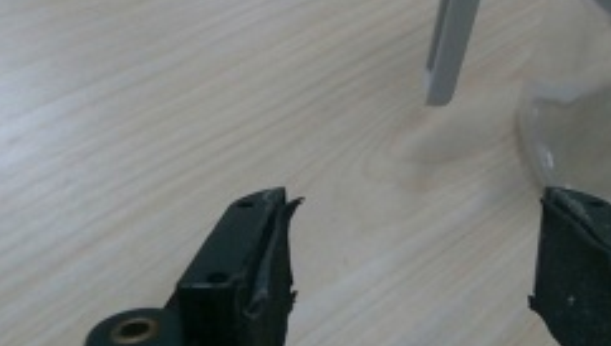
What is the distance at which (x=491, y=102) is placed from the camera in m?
0.22

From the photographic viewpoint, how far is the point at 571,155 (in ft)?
0.57

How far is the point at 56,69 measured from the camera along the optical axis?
0.24m

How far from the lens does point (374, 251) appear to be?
0.17 m

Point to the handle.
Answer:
(465,1)

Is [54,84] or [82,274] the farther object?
[54,84]

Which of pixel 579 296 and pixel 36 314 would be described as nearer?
pixel 579 296

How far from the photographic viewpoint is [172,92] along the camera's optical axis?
228 mm

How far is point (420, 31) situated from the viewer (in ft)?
0.83

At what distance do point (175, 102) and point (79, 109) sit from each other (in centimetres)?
3.6

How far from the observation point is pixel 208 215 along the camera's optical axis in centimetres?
18.3

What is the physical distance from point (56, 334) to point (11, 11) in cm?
18.3

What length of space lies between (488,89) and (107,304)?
0.533 feet

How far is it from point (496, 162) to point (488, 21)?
0.10 meters

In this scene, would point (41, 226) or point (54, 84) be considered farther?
point (54, 84)

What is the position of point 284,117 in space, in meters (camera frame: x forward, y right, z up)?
(0.215, -0.008, 0.021)

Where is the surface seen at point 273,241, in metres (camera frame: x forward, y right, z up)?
(0.089, -0.005, -0.011)

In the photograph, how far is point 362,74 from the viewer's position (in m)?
0.23
